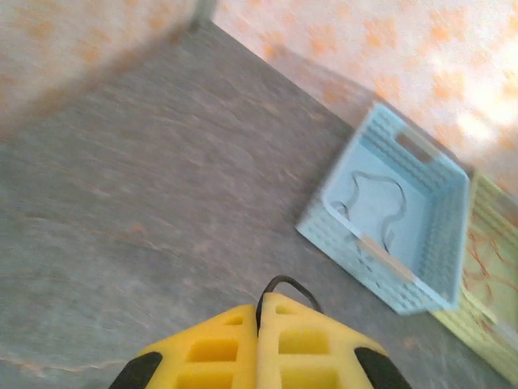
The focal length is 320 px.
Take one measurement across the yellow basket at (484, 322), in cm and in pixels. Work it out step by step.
Actual span ≈ 29.5 cm
Edge pixels: (475, 174), (475, 351)
Apparent span = 351 - 174 = 177 px
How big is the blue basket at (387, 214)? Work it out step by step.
Actual span ≈ 21.5 cm
Edge pixels: (336, 164), (461, 266)
Apparent span = √((461 - 336)² + (266 - 164)²) = 161 px
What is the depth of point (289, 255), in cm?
41.8
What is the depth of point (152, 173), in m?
0.396
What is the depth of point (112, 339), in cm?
29.2
